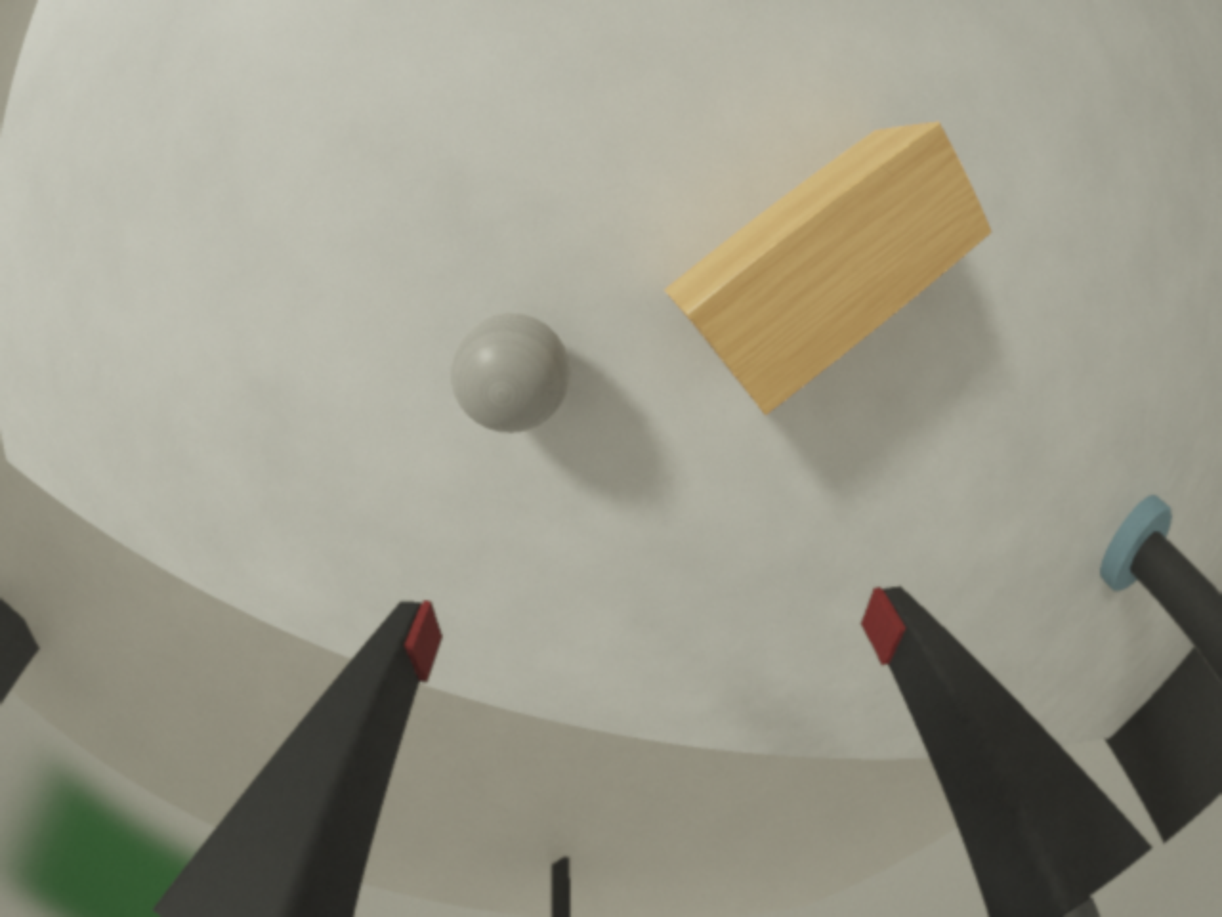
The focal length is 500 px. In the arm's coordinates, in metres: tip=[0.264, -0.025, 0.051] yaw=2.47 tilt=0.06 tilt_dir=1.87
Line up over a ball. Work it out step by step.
Ball: at (510, 373)
Where the gripper would land: (627, 440)
Gap right in the picture ≈ -0.037 m
Gap up in the picture ≈ 0.042 m
Picture right, in the arm's axes = (cos(yaw), sin(yaw)) = (cos(2.47), sin(2.47)) = (-0.783, 0.622)
Picture up, in the arm's axes = (-sin(yaw), cos(yaw)) = (-0.622, -0.783)
Move = gap right × picture right + gap up × picture up = -0.037 × (-0.783, 0.622) + 0.042 × (-0.622, -0.783) = (0.003, -0.056) m
Target = tip + move = (0.264, -0.025) + (0.003, -0.056) = (0.267, -0.081) m
Length of the move = √(0.003² + (-0.056)²) = 0.056 m
Lined up before moving (within 0.02 m)? 0.056 ≥ 0.02, so no
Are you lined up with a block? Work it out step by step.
Block: at (833, 260)
Where the gripper would land: (627, 440)
Gap right in the picture ≈ 0.057 m
Gap up in the picture ≈ 0.076 m
Picture right, in the arm's axes = (cos(yaw), sin(yaw)) = (cos(2.47), sin(2.47)) = (-0.783, 0.622)
Picture up, in the arm's axes = (-sin(yaw), cos(yaw)) = (-0.622, -0.783)
Move = gap right × picture right + gap up × picture up = 0.057 × (-0.783, 0.622) + 0.076 × (-0.622, -0.783) = (-0.092, -0.024) m
Target = tip + move = (0.264, -0.025) + (-0.092, -0.024) = (0.172, -0.049) m
Length of the move = √((-0.092)² + (-0.024)²) = 0.095 m
Lined up (within 0.02 m)? 0.095 ≥ 0.02, so no
